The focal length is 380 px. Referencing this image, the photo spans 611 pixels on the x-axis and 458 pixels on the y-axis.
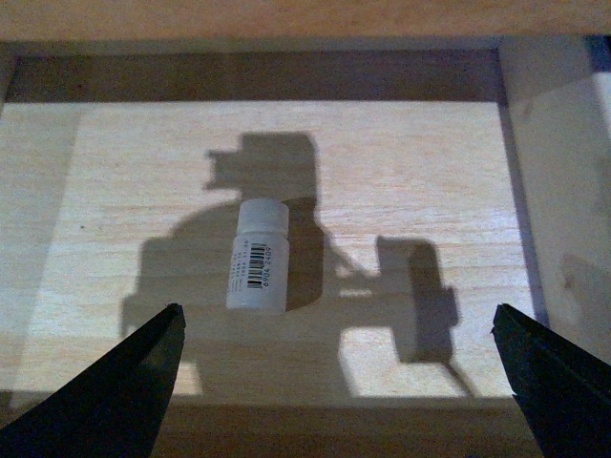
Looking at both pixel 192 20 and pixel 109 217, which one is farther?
pixel 109 217

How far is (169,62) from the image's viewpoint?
0.856 feet

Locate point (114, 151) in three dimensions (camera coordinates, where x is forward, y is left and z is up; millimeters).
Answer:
(238, 121, 52)

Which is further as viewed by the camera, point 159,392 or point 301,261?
point 301,261

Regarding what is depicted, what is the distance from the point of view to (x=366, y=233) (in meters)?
0.215

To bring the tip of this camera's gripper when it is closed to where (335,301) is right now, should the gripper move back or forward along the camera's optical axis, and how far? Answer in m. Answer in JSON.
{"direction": "forward", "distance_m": 0.102}

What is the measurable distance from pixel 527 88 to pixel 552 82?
24mm

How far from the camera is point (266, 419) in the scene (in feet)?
0.601

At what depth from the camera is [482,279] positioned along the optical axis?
204 millimetres

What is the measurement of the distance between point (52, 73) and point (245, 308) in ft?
0.732

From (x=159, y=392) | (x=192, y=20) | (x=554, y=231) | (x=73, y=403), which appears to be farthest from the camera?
(x=554, y=231)

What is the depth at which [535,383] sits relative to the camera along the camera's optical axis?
0.085 meters

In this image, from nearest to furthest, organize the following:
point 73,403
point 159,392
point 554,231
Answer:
point 73,403
point 159,392
point 554,231

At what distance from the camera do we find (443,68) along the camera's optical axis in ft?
0.828

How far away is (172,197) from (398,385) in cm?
16.3

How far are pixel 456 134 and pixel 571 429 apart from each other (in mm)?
192

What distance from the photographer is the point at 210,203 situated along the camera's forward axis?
224 millimetres

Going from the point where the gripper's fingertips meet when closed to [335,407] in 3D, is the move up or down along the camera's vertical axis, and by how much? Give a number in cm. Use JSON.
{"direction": "down", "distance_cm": 6.2}

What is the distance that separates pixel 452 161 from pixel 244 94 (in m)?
0.139

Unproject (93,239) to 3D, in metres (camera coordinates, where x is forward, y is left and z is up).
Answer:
(0.218, 0.123, -0.004)

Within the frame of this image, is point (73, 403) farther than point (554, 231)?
No

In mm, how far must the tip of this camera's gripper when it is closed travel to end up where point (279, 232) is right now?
97

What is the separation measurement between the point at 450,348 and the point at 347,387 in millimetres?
56

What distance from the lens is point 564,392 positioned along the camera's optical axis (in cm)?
7.7

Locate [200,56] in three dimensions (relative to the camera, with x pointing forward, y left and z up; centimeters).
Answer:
(26.2, 7.3, 12.3)

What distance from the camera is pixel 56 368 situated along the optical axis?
0.637 feet

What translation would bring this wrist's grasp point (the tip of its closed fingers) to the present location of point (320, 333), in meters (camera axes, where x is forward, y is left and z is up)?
(0.096, 0.000, -0.029)
